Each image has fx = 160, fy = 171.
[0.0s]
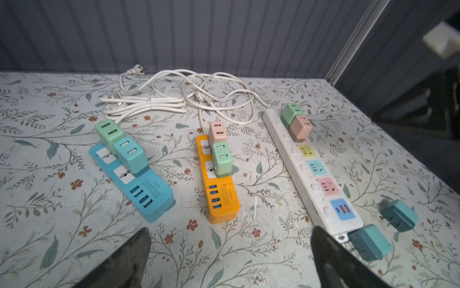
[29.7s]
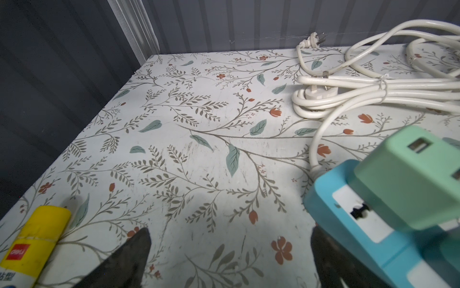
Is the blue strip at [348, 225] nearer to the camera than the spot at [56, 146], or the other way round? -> the blue strip at [348, 225]
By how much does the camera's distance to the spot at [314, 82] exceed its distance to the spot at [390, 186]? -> 9.6 cm
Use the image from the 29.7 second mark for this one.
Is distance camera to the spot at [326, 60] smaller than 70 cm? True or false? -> true
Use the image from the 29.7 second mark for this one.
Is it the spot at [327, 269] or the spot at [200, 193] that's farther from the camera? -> the spot at [200, 193]
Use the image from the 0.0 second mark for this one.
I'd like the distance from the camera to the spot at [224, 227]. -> 26.2 cm
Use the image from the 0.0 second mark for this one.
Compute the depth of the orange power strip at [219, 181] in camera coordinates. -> 27.7 cm
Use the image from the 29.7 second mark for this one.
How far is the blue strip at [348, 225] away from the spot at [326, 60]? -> 27.0 cm
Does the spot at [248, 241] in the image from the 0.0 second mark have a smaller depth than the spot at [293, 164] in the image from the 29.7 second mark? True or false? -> false
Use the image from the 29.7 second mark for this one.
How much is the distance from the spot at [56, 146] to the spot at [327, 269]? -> 35.8 cm
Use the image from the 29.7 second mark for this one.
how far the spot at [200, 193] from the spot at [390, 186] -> 14.2 cm
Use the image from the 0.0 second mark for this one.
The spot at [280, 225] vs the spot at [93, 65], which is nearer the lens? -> the spot at [280, 225]
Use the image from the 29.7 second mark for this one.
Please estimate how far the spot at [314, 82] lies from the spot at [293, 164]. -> 9.3 cm
